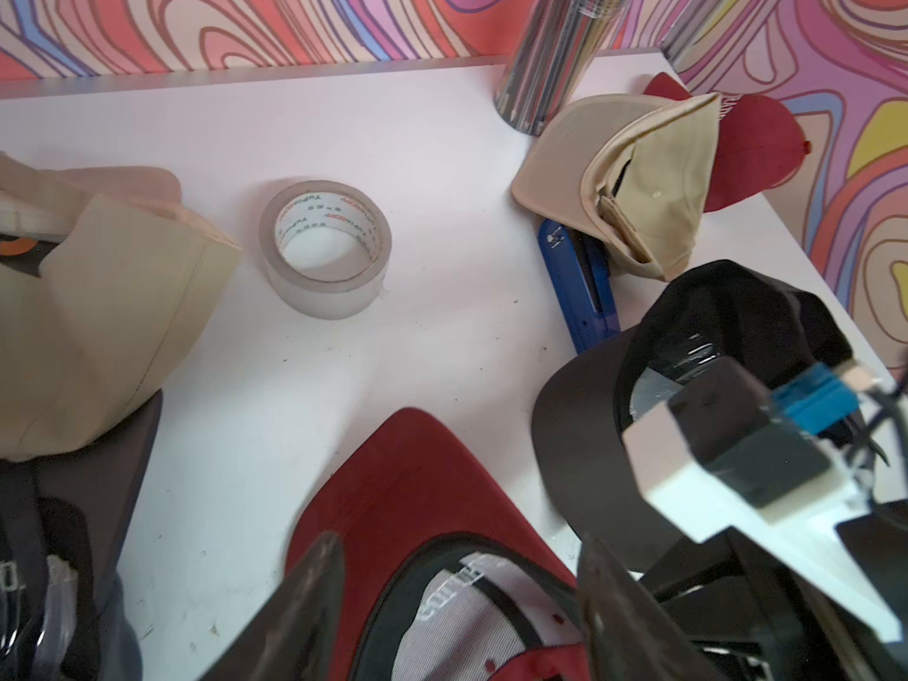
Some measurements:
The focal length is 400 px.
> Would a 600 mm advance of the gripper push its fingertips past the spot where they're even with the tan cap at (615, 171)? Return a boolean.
True
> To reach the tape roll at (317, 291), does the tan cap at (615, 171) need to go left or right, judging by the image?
left
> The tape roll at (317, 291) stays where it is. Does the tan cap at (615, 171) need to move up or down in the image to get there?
down
